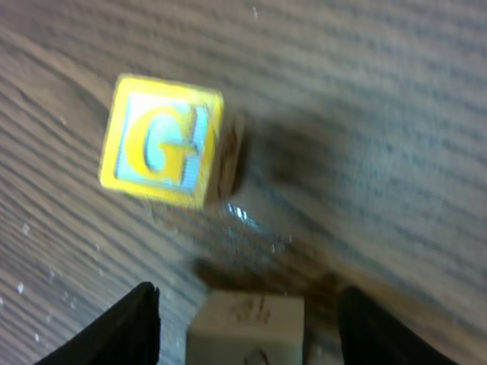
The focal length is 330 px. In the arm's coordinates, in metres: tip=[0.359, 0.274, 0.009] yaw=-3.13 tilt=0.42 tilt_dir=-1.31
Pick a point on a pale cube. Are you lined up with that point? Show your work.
Pale cube: pixel (245, 326)
Going straight down, the gripper lands at: (255, 301)
Gap right in the picture ≈ -0.002 m
Gap up in the picture ≈ -0.002 m
Picture right, in the arm's axes = (cos(yaw), sin(yaw)) = (cos(-3.13), sin(-3.13)) = (-1.000, -0.012)
Picture up, in the arm's axes = (-sin(yaw), cos(yaw)) = (0.012, -1.000)
Move = gap right × picture right + gap up × picture up = -0.002 × (-1.000, -0.012) + (-0.002) × (0.012, -1.000) = (0.002, 0.002) m
Target = tip + move = (0.359, 0.274) + (0.002, 0.002) = (0.361, 0.276) m
Length of the move = √(0.002² + 0.002²) = 0.003 m
Lined up (within 0.02 m)? 0.003 < 0.02, so yes
